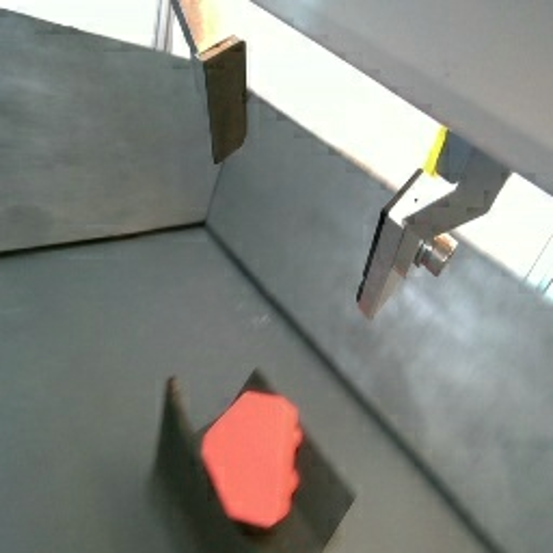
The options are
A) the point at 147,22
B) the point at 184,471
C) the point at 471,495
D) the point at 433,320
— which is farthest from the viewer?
the point at 147,22

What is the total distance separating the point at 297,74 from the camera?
656mm

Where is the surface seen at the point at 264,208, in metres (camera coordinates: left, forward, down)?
(0.008, 0.521, -0.081)

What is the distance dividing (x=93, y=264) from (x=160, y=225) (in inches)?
4.36

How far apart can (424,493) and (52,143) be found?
50.5cm

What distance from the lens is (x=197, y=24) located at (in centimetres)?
12.9

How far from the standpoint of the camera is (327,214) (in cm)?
48.6

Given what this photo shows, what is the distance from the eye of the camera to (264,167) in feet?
1.798

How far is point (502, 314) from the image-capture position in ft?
1.245

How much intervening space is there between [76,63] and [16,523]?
392mm

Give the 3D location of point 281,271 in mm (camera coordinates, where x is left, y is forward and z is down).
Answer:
(-17, 476, -8)

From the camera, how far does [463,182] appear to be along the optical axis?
0.084 m

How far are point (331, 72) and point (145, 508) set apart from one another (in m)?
0.585

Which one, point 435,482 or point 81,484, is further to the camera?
point 435,482

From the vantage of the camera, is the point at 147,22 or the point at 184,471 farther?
the point at 147,22

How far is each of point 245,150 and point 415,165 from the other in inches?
10.85

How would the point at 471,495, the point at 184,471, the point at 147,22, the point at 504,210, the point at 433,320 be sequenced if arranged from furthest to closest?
1. the point at 147,22
2. the point at 504,210
3. the point at 433,320
4. the point at 471,495
5. the point at 184,471

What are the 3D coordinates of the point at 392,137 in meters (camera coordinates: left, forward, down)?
(-0.199, 0.548, -0.173)

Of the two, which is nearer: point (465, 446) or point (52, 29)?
point (465, 446)

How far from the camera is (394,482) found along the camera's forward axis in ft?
1.097

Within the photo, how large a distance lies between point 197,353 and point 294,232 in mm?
203

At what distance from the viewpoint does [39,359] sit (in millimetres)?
297

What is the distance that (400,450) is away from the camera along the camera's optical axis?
36.6 centimetres
